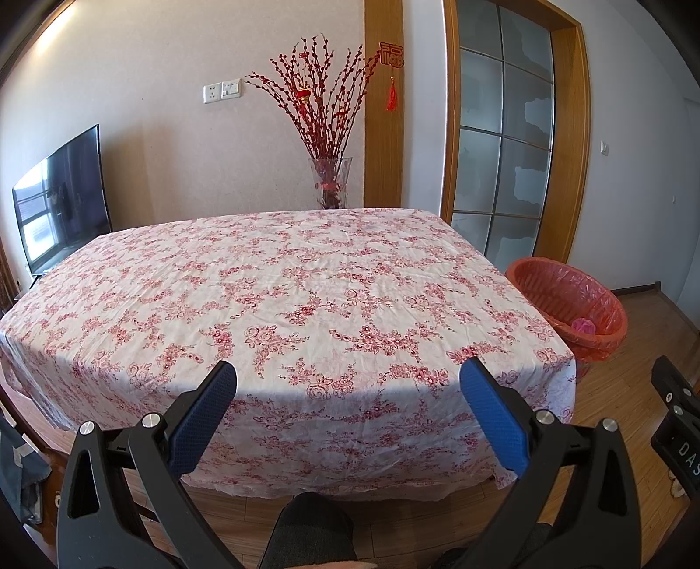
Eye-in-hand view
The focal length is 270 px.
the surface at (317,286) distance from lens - 0.37m
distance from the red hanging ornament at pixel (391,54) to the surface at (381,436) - 0.71m
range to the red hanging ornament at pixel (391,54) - 0.44m
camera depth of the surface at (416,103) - 0.93m
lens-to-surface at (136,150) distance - 0.88m
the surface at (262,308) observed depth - 0.33m
